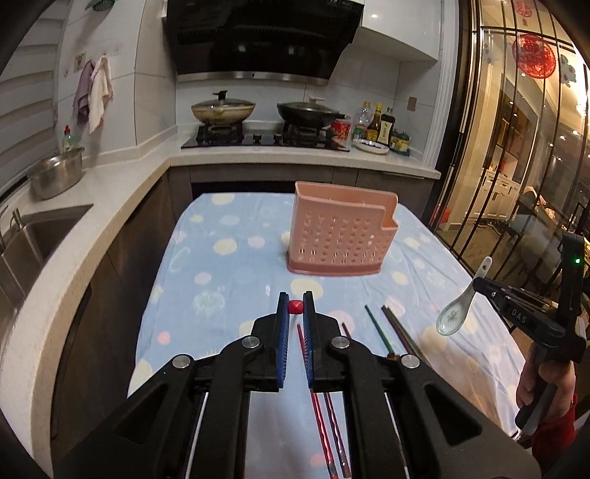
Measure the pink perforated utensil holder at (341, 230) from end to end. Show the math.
True size ≈ 16.0 cm
Edge pixels: (338, 275), (348, 186)
Apparent size = √((348 − 338)² + (275 − 186)²) = 90 px
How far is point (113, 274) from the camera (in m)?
0.381
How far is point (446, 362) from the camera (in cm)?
26.2
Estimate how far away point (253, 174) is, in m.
0.867
